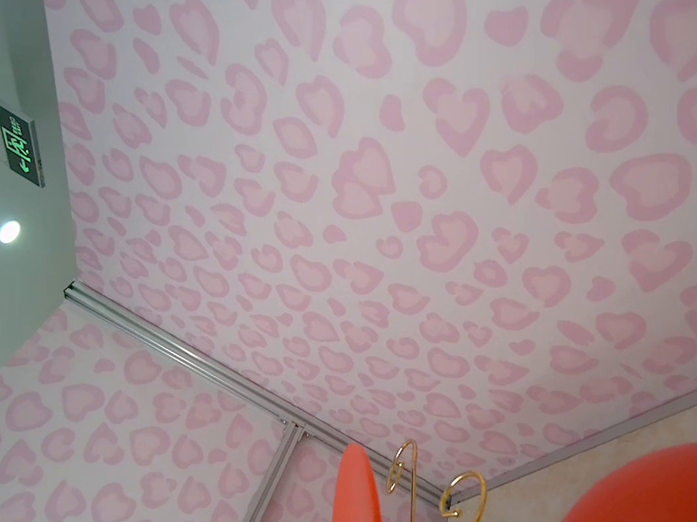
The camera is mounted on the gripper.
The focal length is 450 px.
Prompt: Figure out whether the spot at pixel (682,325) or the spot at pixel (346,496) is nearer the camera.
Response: The spot at pixel (346,496) is closer.

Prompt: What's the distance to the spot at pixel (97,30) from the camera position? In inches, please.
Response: 23.6 in or so.

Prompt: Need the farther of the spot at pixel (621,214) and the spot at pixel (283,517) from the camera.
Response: The spot at pixel (283,517) is farther.

